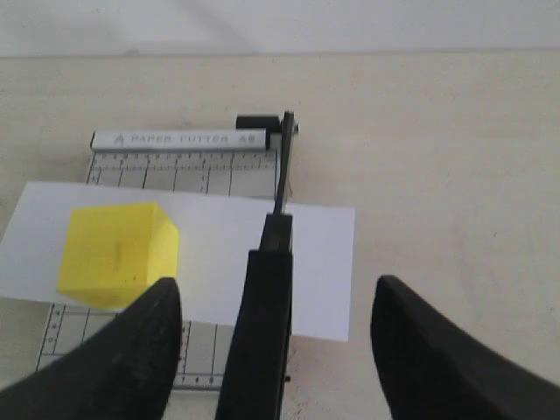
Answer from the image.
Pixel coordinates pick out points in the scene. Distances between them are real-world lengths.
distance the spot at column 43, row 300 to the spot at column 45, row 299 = 2 millimetres
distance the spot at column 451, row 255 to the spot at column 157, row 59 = 387 millimetres
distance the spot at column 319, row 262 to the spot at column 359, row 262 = 52 millimetres
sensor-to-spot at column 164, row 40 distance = 495 millimetres
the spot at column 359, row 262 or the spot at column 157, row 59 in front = The spot at column 359, row 262
